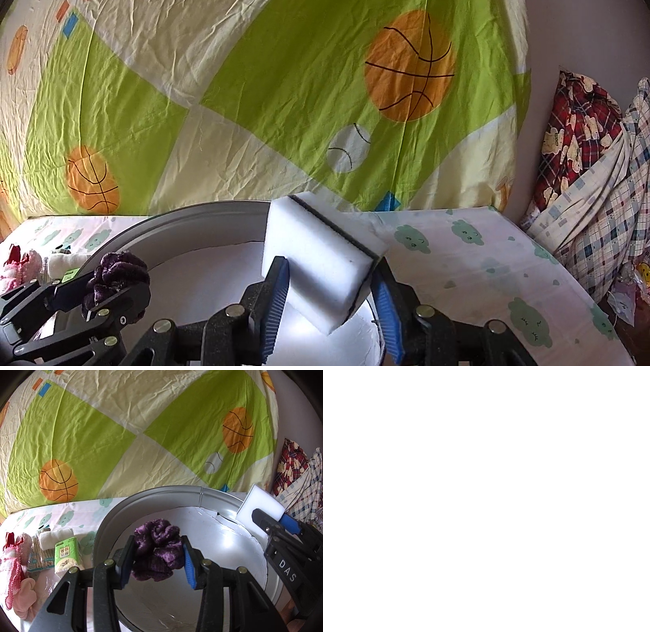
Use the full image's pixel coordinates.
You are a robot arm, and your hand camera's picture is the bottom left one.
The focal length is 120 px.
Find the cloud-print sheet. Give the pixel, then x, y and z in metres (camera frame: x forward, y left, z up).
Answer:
[67, 515], at (0.274, 0.251, -0.021)

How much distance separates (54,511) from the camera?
286 millimetres

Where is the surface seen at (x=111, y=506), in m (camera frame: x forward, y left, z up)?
(0.308, 0.121, 0.003)

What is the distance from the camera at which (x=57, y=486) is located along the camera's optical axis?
26.2cm

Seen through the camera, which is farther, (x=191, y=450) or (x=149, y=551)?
(x=191, y=450)

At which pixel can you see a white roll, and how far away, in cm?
(55, 537), 16.6 cm

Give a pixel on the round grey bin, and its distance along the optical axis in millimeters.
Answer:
(181, 494), 262 millimeters

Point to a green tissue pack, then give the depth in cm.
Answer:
(67, 555), 14.5 cm

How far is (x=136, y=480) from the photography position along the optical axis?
0.331 m

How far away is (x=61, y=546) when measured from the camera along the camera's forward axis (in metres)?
0.158

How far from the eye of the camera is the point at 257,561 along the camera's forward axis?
14.3 cm

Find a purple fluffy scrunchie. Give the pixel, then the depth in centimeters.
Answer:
(157,547), 10.2 centimeters

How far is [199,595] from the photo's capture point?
0.124 meters

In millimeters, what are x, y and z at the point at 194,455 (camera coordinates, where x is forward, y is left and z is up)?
(307, -100, 144)

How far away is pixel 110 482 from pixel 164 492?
0.528ft

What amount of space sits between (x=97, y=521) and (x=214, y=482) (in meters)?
0.348

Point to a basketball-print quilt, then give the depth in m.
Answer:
(121, 431), 0.227 m

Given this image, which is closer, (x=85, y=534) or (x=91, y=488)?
(x=85, y=534)

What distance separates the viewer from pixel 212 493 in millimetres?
246

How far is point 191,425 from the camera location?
0.257 metres

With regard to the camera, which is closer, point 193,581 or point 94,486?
point 193,581

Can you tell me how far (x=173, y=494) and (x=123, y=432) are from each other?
0.178m

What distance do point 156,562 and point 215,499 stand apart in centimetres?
21.4
